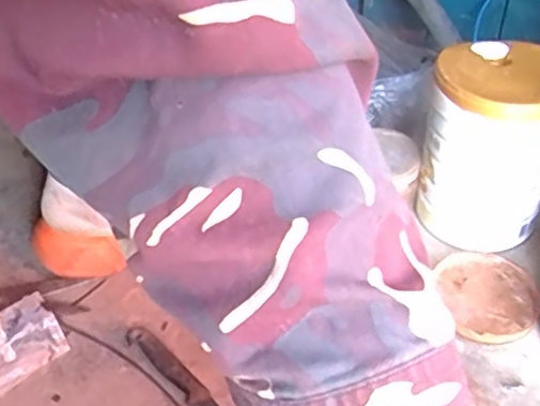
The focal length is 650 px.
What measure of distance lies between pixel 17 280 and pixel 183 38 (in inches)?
19.24

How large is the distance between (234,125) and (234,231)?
1.53 inches

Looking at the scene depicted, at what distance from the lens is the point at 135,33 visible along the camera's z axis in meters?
0.24

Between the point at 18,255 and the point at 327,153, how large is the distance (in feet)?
1.65

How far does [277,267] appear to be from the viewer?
235 mm

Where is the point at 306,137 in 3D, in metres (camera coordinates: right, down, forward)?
(0.014, -0.024, 0.244)

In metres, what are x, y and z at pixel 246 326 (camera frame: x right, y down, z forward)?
(-0.008, 0.045, 0.247)

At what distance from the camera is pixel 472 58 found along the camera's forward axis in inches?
23.14

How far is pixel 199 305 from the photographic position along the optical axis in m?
0.26

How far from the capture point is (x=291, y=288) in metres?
0.23

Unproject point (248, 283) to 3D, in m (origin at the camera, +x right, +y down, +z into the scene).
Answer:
(-0.008, 0.029, 0.245)

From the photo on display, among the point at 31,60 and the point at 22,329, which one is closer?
the point at 31,60

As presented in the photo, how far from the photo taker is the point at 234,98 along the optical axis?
0.24 meters

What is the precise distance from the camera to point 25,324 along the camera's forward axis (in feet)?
1.85

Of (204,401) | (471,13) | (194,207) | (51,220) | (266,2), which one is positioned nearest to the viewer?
(266,2)

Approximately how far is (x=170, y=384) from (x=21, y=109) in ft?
1.08

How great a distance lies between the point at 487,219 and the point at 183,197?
0.44 m

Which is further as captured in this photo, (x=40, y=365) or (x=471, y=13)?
(x=471, y=13)

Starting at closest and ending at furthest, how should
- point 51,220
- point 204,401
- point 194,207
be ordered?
point 194,207 < point 204,401 < point 51,220

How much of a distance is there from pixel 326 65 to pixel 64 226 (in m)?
0.43

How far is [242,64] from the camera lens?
231 mm

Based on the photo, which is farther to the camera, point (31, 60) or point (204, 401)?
point (204, 401)

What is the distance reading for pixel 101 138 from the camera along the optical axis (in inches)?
10.50
